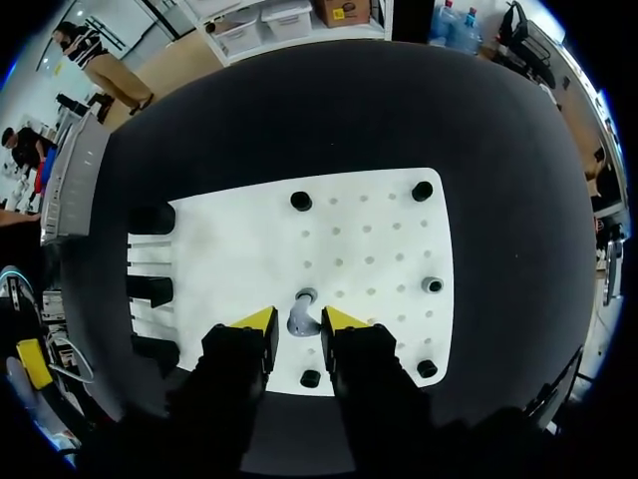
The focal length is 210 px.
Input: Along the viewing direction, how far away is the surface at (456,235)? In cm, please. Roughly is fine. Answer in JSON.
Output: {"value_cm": 12}
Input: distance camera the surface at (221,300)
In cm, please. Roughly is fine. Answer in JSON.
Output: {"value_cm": 14}
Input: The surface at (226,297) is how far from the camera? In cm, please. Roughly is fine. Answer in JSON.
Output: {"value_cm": 14}
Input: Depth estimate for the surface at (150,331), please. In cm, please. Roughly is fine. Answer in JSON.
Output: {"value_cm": 15}
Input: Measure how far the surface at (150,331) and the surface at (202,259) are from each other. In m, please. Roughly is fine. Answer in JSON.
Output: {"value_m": 0.11}
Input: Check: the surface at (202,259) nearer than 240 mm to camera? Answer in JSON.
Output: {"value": true}
